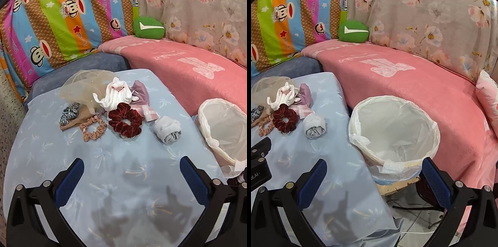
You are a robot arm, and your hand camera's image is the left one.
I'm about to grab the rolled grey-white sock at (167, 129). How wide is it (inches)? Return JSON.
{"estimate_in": 2.3}
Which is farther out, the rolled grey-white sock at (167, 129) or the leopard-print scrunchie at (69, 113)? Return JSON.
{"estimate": "leopard-print scrunchie"}
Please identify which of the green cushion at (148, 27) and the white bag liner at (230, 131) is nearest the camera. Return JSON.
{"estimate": "white bag liner"}
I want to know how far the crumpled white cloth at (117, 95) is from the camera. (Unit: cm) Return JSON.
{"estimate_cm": 30.3}
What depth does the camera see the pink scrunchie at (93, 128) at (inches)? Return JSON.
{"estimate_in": 12.0}
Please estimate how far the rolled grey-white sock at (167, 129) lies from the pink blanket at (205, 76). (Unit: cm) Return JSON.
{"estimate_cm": 34.8}
